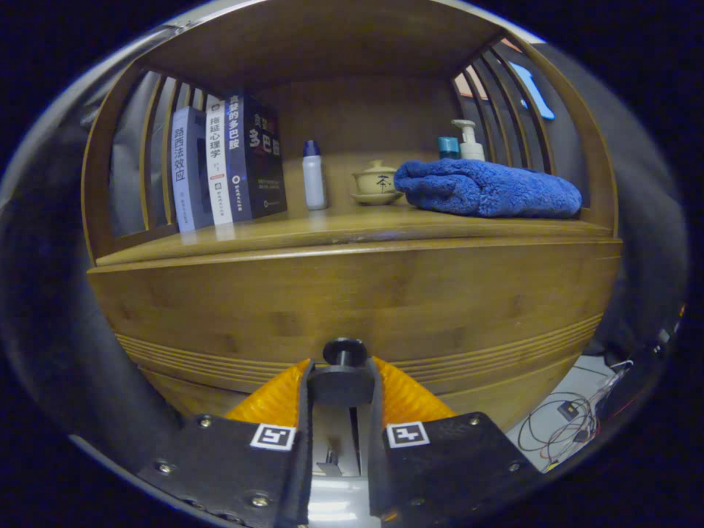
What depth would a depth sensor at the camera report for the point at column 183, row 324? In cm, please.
14.3 cm

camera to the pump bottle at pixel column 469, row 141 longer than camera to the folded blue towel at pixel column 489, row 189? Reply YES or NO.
YES

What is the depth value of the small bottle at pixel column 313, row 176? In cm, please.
35.3 cm

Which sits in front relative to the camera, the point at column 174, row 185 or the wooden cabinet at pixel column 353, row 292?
The wooden cabinet at pixel column 353, row 292

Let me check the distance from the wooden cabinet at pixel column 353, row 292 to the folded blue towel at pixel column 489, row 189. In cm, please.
12.8 cm

